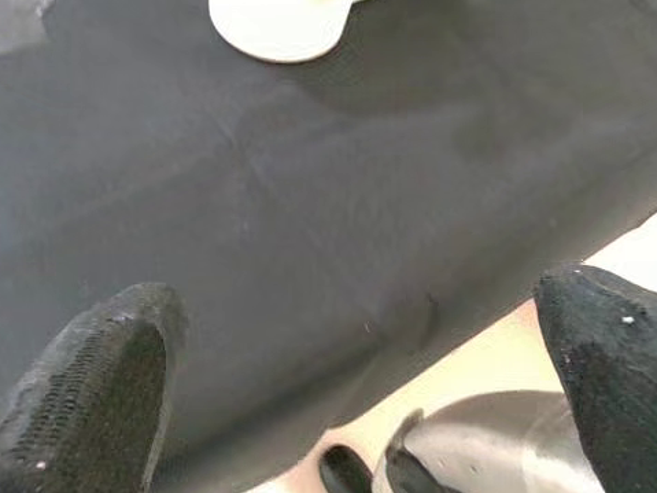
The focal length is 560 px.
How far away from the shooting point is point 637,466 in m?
0.07

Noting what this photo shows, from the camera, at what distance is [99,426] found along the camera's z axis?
0.07m

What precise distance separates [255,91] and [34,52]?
0.330ft

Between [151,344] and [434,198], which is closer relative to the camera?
[151,344]

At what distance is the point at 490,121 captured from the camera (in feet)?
0.92

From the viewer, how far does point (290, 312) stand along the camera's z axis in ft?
0.70

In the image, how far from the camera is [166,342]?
0.296 ft

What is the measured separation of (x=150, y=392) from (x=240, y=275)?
0.13 meters

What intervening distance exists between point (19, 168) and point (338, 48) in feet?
0.52

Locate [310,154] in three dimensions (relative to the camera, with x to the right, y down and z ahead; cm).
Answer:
(-0.8, -4.1, 24.9)

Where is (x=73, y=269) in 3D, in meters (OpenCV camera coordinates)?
(-0.093, 0.008, 0.204)

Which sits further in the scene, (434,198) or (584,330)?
(434,198)

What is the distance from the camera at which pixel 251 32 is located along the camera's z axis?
0.853 feet

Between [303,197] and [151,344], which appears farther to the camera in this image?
[303,197]

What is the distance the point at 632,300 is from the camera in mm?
80

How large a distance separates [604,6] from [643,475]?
35.5 centimetres

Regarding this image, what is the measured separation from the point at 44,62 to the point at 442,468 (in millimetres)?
409

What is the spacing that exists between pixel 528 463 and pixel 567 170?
205 millimetres

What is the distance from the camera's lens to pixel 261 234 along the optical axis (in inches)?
8.91

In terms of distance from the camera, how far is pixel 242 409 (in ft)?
0.65

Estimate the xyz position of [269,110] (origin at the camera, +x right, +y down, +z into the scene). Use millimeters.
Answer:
(-27, -62, 256)
